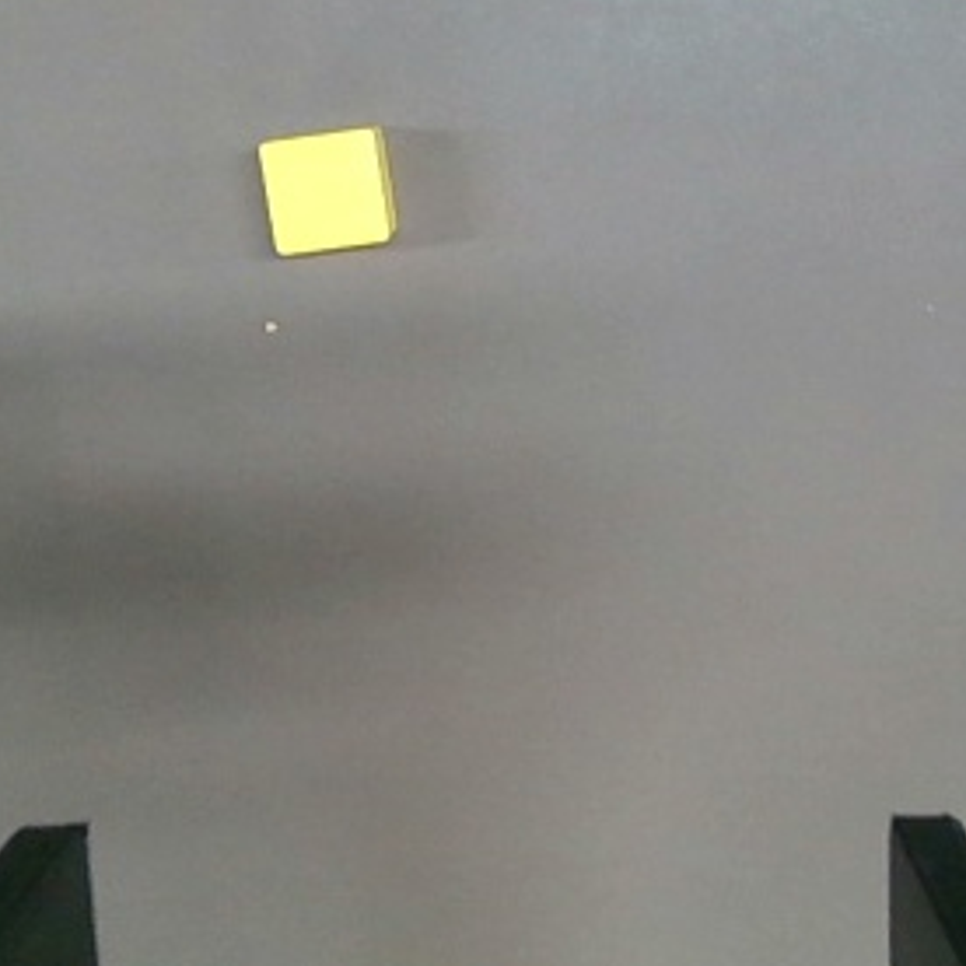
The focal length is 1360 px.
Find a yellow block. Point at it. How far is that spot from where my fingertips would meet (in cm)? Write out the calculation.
Where the fingertips would meet: pixel (493, 845), depth ≈ 16.4 cm
Yellow block: pixel (330, 190), depth ≈ 58.0 cm
Ahead = object depth - fingertip depth = 58.0 - 16.4 = 41.6 cm
Right of the fingertips ≈ -9.7 cm
Down from the fingertips ≈ -12.9 cm
Distance = sqrt(ahead^2 + right^2 + down^2) = sqrt(41.6^2 + (-9.7)^2 + (-12.9)^2) = 44.6 cm
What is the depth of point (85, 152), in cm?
62.7
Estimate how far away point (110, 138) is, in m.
0.627
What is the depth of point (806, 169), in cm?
63.3
